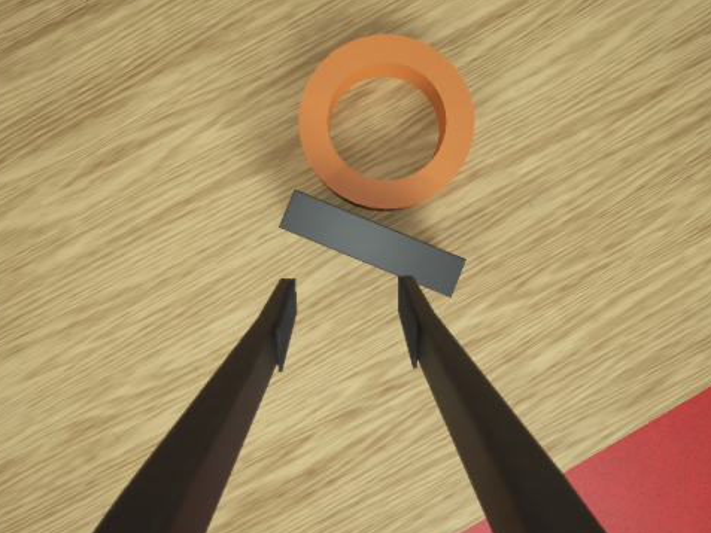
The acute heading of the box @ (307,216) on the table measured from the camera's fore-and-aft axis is 66°.
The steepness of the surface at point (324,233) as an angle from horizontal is 0°.
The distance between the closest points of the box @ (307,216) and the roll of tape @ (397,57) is 0.3 in.
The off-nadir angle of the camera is 3°.
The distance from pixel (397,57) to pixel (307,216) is 4.8 in.
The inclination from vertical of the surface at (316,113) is 90°.
